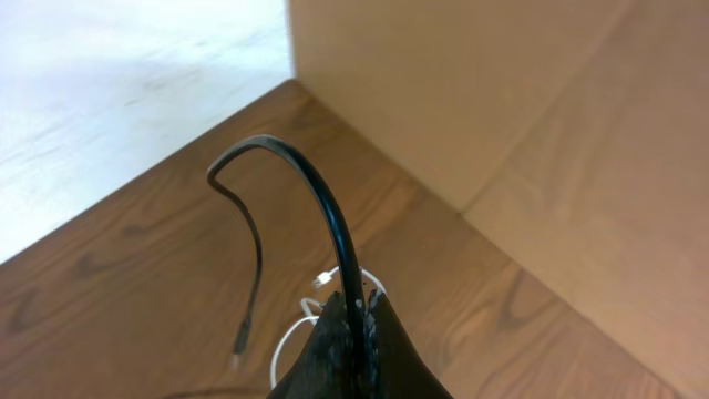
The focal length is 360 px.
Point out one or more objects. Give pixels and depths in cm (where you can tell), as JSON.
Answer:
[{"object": "white cable", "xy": [321, 282]}, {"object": "black cable", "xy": [321, 200]}, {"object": "tan panel", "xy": [521, 122], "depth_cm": 40.4}]

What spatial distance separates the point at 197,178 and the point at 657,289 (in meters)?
0.644

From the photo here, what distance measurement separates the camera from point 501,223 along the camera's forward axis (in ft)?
1.754

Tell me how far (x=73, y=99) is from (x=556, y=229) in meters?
0.620

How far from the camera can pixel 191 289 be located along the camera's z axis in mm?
503

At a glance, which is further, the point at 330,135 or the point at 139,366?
the point at 330,135

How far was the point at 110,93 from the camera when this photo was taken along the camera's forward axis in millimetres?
452

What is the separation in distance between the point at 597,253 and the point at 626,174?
0.425 ft

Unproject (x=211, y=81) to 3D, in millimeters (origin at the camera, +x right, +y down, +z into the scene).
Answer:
(-220, -182, 561)

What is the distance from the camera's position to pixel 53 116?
0.420 meters

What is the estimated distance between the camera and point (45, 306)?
477mm

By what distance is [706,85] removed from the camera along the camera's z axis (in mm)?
268

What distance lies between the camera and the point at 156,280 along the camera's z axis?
1.655 ft

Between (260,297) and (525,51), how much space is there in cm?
44.1

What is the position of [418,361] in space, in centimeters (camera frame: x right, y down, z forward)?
(1.1, 2.8, 6.1)

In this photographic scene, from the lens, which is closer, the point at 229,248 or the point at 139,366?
the point at 139,366

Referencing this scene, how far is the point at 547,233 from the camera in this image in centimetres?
47.9

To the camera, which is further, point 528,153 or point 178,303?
point 178,303
